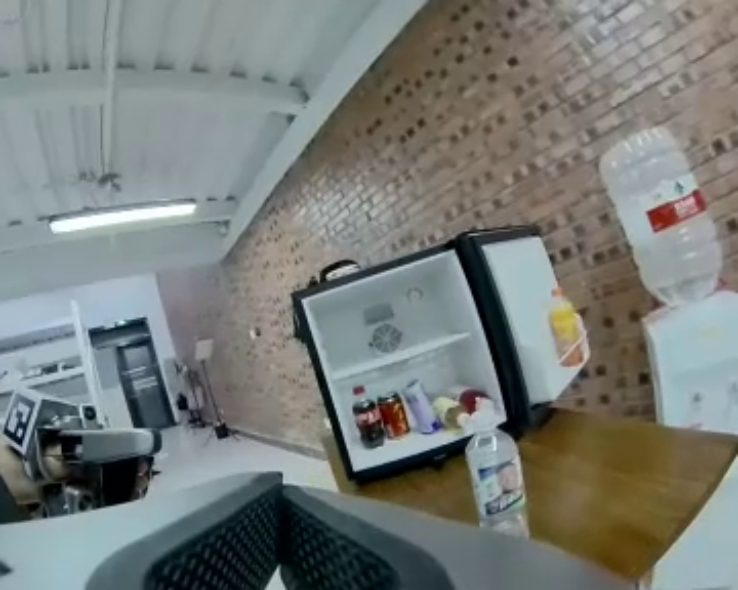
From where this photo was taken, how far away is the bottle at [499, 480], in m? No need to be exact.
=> 0.4 m.
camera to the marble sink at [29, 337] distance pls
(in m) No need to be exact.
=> Marble sink not found.
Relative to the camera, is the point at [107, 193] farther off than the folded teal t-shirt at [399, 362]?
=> Not in frame.
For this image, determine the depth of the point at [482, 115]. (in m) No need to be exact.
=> 1.3 m.
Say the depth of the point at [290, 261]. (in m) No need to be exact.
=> 2.6 m.
